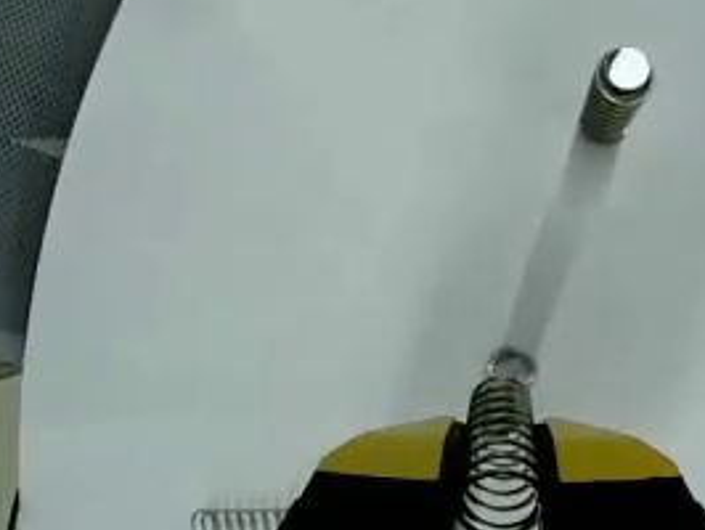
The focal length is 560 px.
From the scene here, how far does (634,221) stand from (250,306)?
0.144 m

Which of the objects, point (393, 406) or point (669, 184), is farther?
point (393, 406)

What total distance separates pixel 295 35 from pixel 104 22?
140 millimetres

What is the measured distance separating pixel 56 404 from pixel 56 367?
0.020 meters

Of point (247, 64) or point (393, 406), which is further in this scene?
point (247, 64)

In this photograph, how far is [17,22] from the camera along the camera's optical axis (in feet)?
0.787

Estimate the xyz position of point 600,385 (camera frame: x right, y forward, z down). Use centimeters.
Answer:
(8.1, 17.4, 4.3)

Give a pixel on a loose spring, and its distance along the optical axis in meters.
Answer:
(234, 528), 0.219 meters

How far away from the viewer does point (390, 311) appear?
0.197m

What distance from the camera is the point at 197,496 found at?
0.225 meters

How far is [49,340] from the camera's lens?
25.4cm

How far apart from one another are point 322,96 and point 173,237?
0.085 m

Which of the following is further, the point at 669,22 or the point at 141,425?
the point at 141,425

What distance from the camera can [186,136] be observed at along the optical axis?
0.226 meters

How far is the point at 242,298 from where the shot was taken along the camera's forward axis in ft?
0.708

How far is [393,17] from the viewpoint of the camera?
0.197 metres

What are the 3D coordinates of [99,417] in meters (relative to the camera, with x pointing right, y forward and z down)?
(-0.123, 0.243, 0.074)

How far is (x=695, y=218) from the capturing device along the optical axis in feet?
0.533
